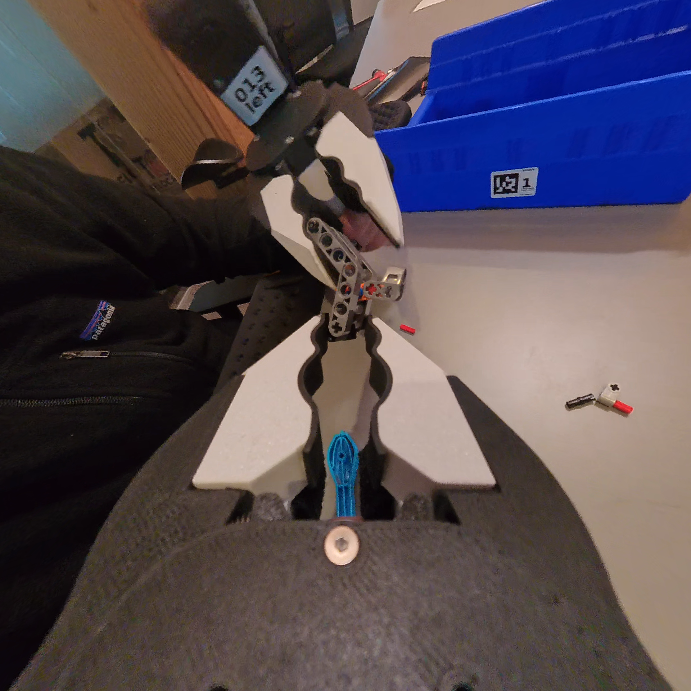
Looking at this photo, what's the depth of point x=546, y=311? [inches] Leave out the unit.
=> 9.5
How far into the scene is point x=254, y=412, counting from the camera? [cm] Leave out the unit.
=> 7.9
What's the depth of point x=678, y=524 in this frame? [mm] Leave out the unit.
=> 154
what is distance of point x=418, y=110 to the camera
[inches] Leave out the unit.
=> 15.7
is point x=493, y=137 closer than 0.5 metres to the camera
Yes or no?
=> yes
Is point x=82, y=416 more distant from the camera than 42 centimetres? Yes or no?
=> no
